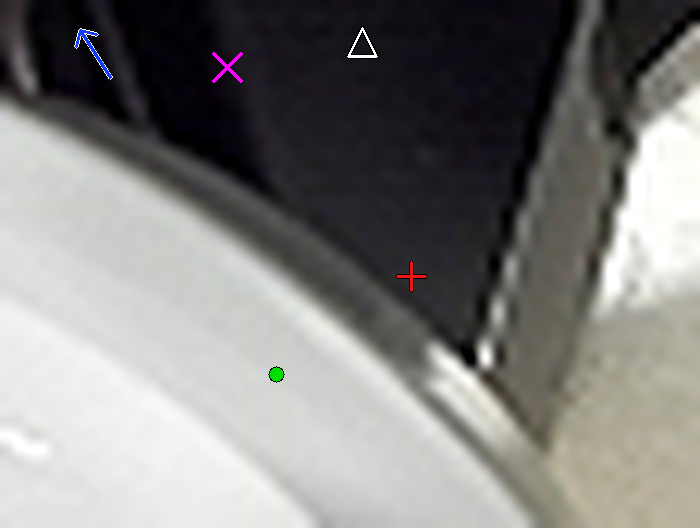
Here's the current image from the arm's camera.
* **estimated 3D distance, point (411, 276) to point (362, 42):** 9.1 centimetres
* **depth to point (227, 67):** 45.2 centimetres
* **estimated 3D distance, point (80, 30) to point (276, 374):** 35.0 centimetres
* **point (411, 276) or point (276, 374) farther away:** point (411, 276)
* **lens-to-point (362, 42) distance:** 43.2 centimetres
